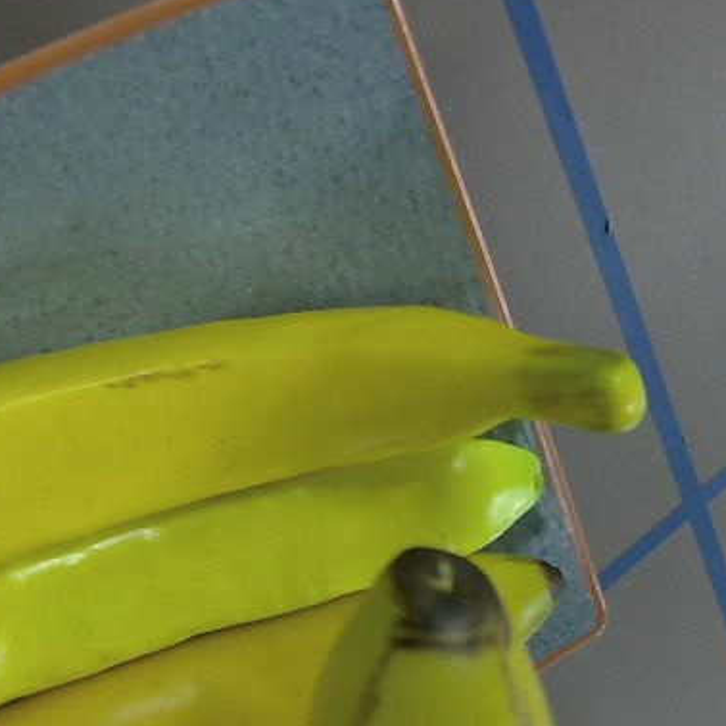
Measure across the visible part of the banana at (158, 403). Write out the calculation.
Actual size: about 3.7 cm
Edges: (142, 337), (182, 501)
Apparent size = sqrt((182 - 142)^2 + (501 - 337)^2) = 169 px
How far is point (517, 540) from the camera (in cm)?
25.4
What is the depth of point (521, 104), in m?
0.283
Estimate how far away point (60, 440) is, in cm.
18.1
